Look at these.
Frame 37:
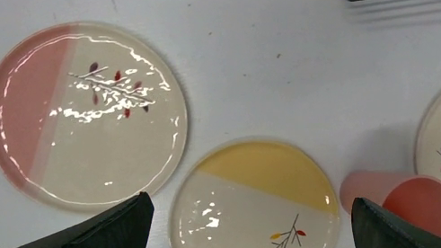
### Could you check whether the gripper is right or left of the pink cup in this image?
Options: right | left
left

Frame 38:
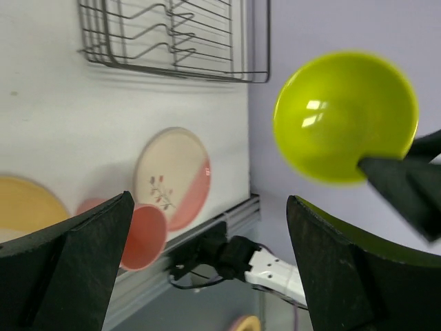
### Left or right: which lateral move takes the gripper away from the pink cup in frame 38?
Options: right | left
right

